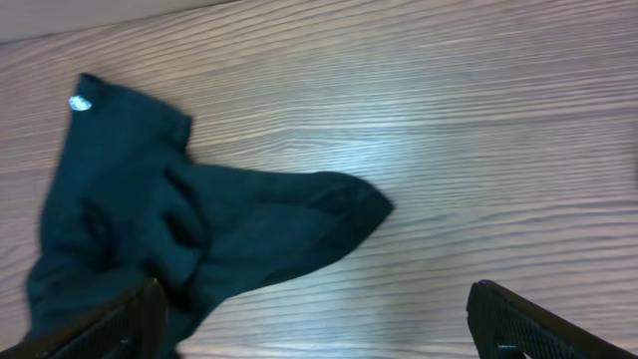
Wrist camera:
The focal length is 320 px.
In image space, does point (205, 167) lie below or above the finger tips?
Above
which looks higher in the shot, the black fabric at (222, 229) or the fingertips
The black fabric at (222, 229)
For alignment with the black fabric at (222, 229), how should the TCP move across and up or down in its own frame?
100 millimetres to the left; 121 millimetres down
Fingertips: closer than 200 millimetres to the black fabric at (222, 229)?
Nope
